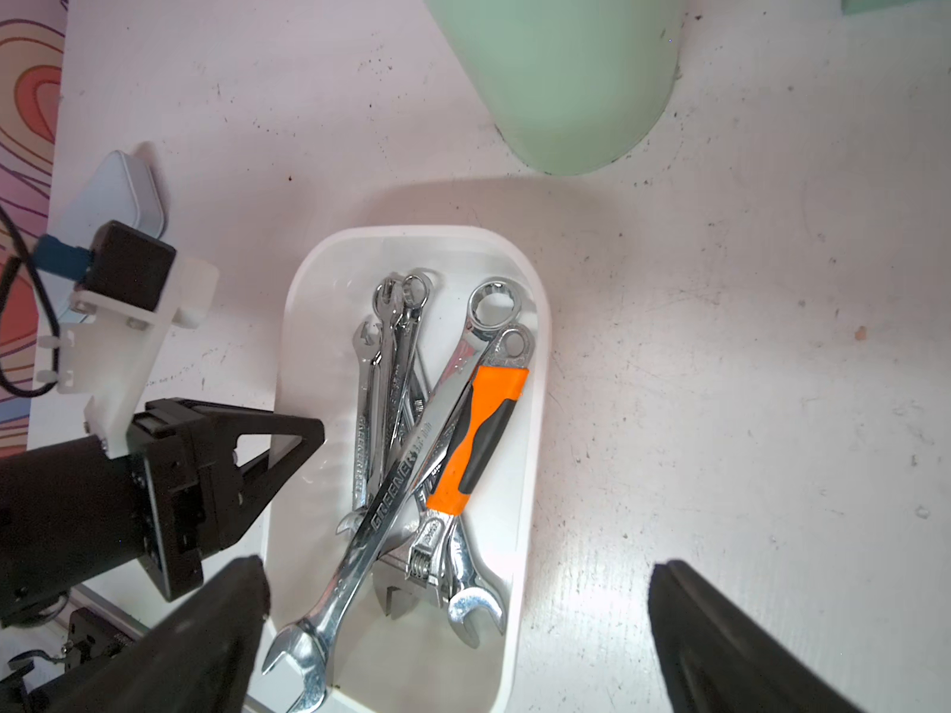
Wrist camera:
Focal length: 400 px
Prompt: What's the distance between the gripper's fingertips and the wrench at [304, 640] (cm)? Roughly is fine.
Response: Approx. 20cm

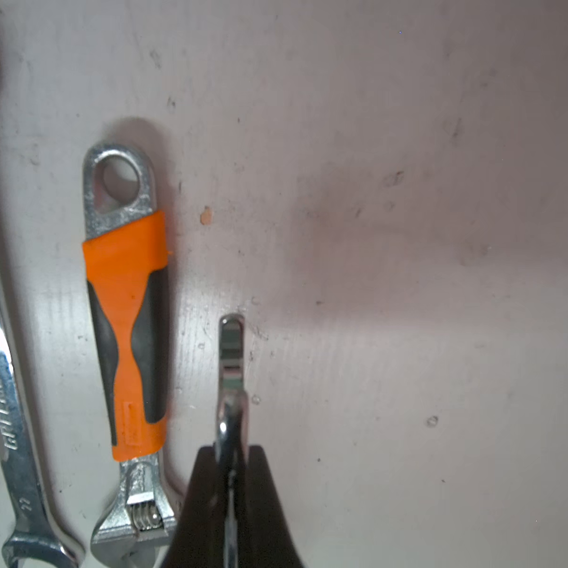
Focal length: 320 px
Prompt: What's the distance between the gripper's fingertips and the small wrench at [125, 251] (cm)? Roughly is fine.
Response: Approx. 7cm

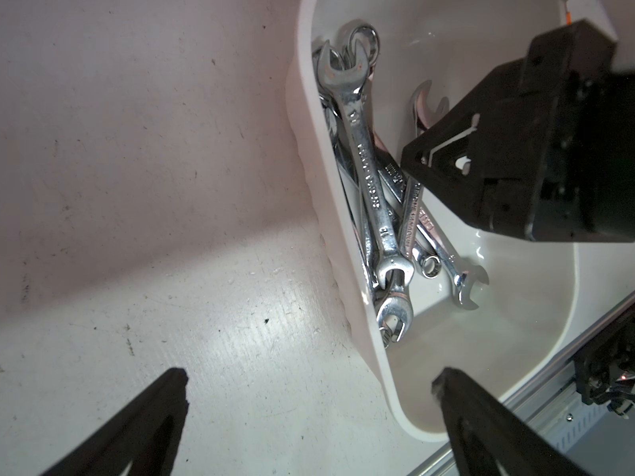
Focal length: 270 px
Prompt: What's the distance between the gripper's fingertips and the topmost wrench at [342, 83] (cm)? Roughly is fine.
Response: Approx. 15cm

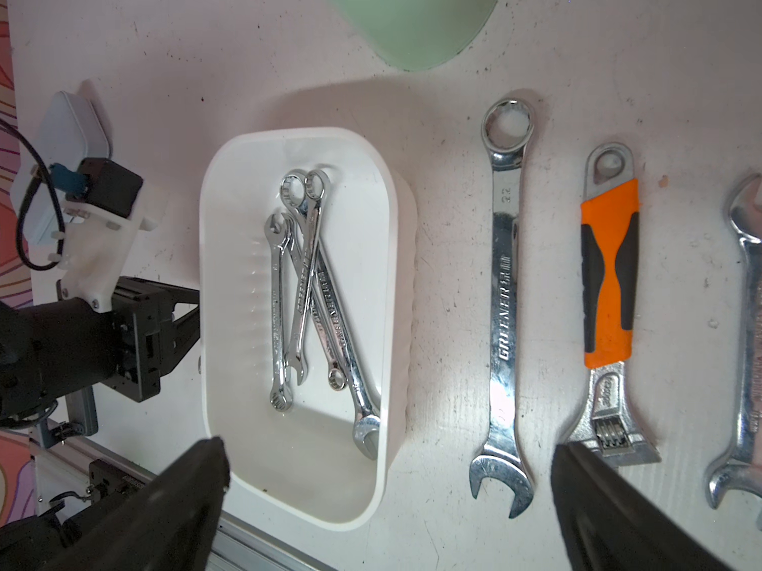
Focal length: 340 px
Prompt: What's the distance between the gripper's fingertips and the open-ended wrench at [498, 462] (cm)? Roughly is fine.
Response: Approx. 17cm

